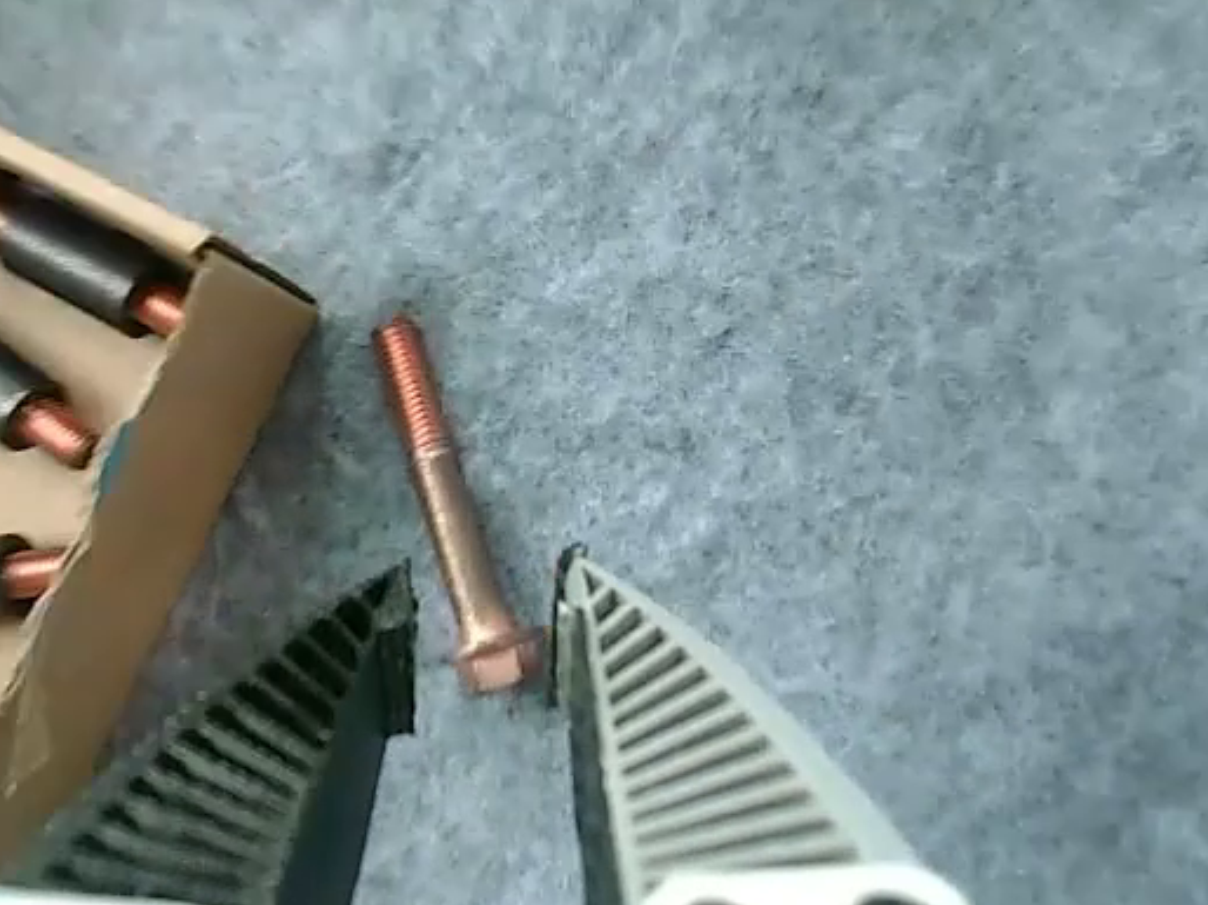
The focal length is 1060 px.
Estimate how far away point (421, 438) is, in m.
0.209
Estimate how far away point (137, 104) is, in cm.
24.0
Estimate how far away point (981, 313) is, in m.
0.193
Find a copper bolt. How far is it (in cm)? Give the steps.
Pixel: (497, 649)
Edges: (410, 320), (505, 686)
Span in the image = sqrt((505 - 410)^2 + (686 - 320)^2) = 378 px
Real span ≈ 7.5 cm
Distance = focal length * real span / span in the image = 1060 * 7.5 / 378 = 21.0 cm
